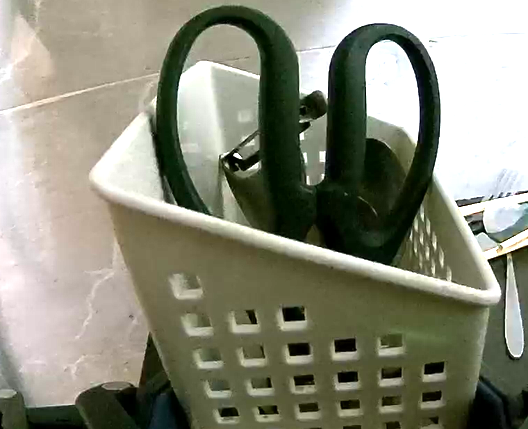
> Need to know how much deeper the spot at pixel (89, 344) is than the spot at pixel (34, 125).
10.2 centimetres
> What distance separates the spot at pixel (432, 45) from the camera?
37.2 centimetres
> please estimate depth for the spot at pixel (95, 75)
37.7 centimetres
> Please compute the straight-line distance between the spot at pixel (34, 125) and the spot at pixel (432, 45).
32.2 centimetres
